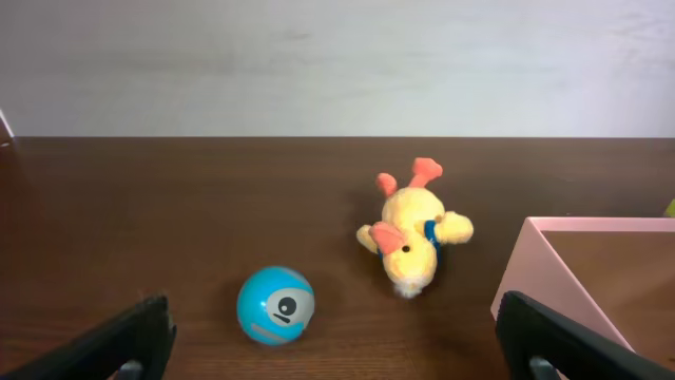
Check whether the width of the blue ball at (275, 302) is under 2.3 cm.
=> nope
